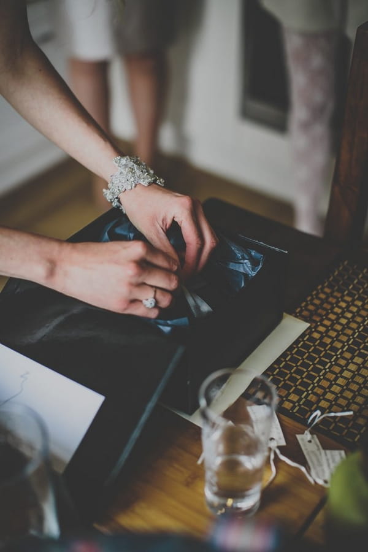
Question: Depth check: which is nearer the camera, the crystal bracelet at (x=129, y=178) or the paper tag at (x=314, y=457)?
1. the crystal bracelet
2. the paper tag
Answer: 2. the paper tag

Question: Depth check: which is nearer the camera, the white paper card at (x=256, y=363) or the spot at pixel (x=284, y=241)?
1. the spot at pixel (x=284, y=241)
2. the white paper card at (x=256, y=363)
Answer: 2. the white paper card at (x=256, y=363)

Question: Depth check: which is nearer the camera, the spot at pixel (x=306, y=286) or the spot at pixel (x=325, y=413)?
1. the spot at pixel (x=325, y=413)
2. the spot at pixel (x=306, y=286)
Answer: 1. the spot at pixel (x=325, y=413)

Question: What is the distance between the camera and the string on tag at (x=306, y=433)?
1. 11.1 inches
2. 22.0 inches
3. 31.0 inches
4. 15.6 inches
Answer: 3. 31.0 inches

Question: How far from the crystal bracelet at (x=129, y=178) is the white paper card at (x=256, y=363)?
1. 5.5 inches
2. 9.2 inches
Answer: 2. 9.2 inches

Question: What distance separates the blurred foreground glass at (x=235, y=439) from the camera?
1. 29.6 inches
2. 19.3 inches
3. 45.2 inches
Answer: 1. 29.6 inches

